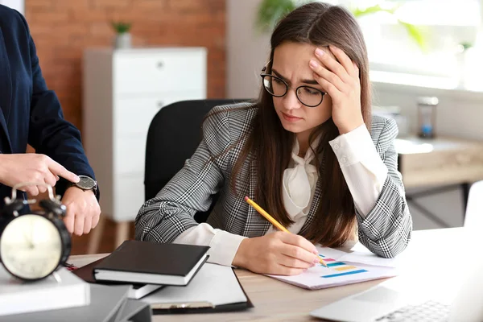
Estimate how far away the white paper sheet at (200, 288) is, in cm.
160.9
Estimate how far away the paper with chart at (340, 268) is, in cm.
174.9
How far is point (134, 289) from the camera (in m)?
1.58
